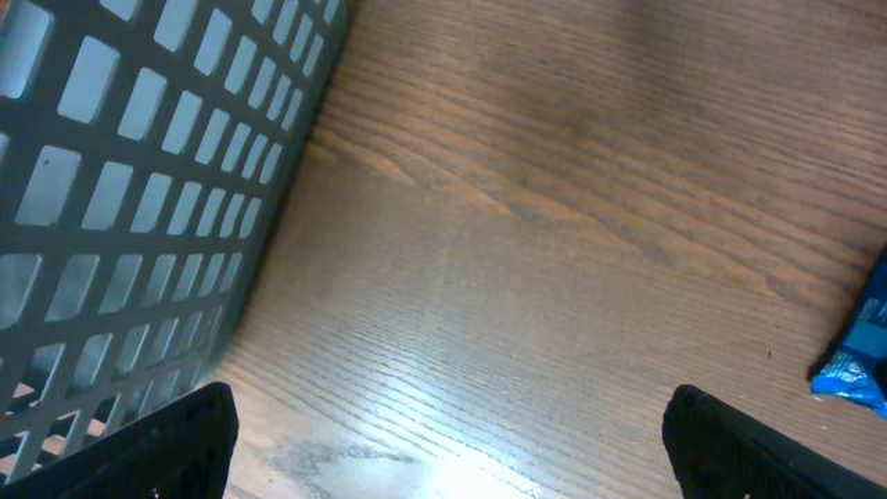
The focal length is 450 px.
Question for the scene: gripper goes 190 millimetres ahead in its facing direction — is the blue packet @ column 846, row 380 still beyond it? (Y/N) N
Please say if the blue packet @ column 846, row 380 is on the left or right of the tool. Right
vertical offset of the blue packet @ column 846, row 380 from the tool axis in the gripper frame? 115 millimetres down
